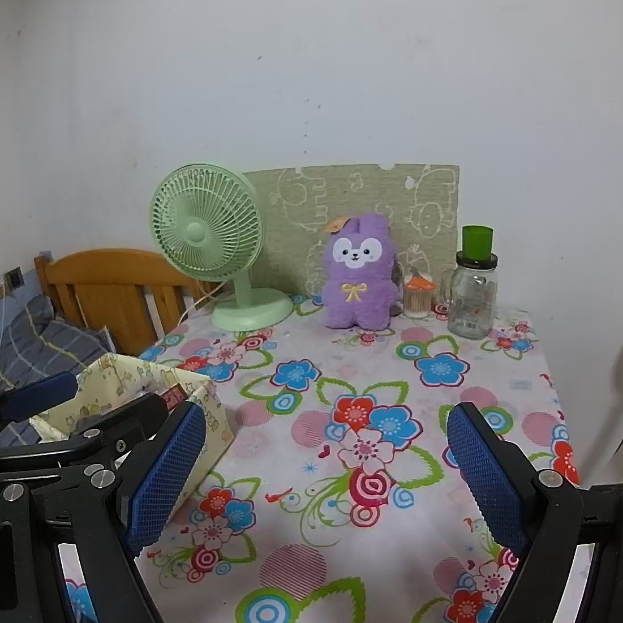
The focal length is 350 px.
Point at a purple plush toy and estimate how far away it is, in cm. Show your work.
Location: (357, 293)
Opposite edges: (326, 272), (391, 272)
Apparent span = 391 − 326 = 65 px
Actual span ≈ 11.9 cm
Distance = focal length × actual span / apparent span = 350 × 11.9 / 65 = 64.1 cm
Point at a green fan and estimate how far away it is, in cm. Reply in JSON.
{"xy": [203, 214], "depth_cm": 52.1}
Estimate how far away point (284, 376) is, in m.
0.52
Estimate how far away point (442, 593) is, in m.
0.21
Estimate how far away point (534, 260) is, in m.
0.60
